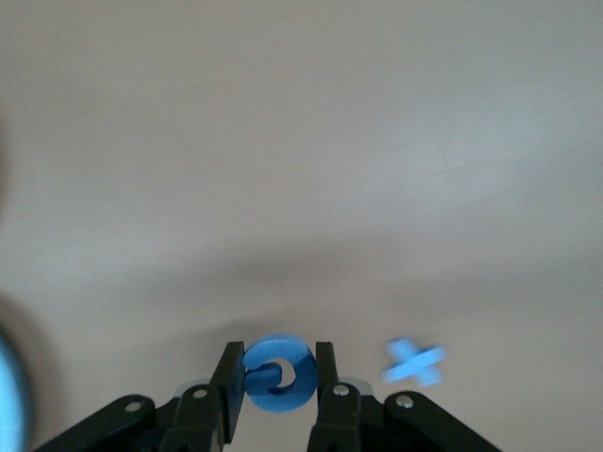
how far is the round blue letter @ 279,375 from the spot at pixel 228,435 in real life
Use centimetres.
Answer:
It comes to 3.2 cm.
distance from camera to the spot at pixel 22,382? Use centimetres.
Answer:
About 28.7 cm.
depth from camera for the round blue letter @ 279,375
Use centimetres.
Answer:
I'd say 15.1 cm.
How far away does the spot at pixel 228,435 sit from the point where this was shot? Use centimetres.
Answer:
Roughly 12.6 cm from the viewpoint.
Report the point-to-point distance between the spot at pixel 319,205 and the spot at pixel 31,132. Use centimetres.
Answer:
The distance is about 23.1 cm.
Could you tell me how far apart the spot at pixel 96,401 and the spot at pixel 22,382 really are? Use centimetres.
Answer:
roughly 6.4 cm
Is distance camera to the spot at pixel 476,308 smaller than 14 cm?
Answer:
No
